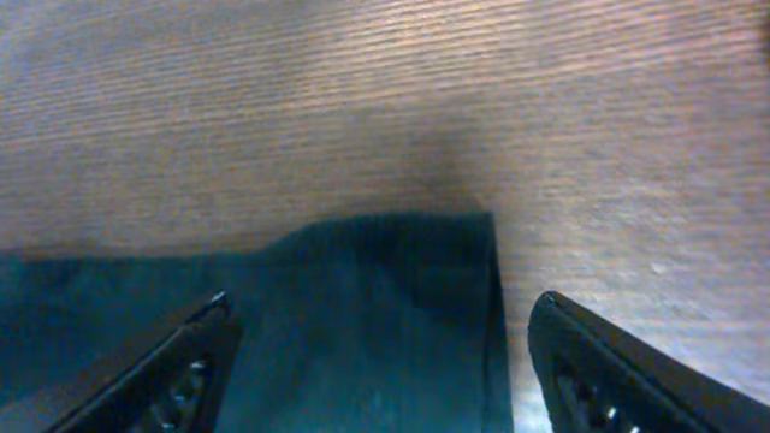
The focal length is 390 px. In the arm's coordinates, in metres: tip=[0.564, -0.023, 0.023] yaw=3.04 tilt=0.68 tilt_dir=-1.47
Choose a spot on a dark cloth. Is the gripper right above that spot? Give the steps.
Dark cloth: at (367, 298)
Spot straight below the gripper: (395, 348)
Gap right in the picture ≈ -0.009 m
Gap up in the picture ≈ 0.015 m
Picture right, in the arm's axes = (cos(yaw), sin(yaw)) = (cos(3.04), sin(3.04)) = (-0.995, 0.101)
Picture up, in the arm's axes = (-sin(yaw), cos(yaw)) = (-0.101, -0.995)
Move = gap right · picture right + gap up · picture up = -0.009 · (-0.995, 0.101) + 0.015 · (-0.101, -0.995) = (0.007, -0.016) m
Target = tip + move = (0.564, -0.023) + (0.007, -0.016) = (0.571, -0.039) m
Length of the move = √(0.007² + (-0.016)²) = 0.017 m
Lined up (within 0.02 m)? 0.017 < 0.02, so yes
